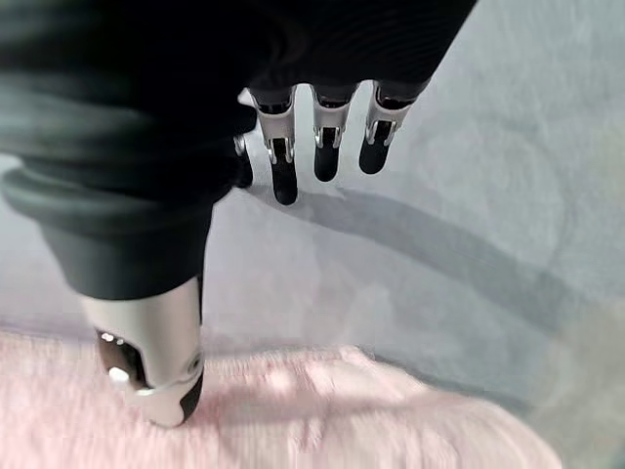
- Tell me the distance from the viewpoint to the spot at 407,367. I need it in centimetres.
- Roughly 24.7cm from the viewpoint.
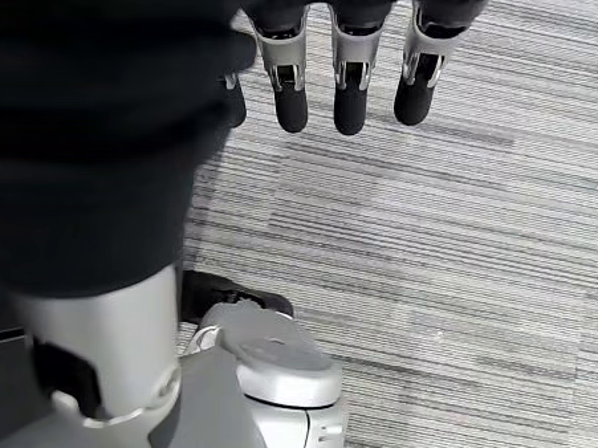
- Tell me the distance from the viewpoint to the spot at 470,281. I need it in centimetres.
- Roughly 56.0cm from the viewpoint.
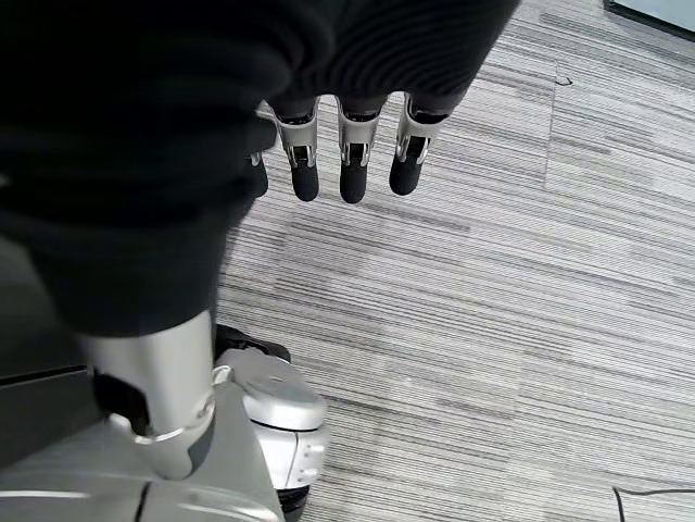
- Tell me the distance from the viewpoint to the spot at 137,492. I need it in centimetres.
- Roughly 13.4cm from the viewpoint.
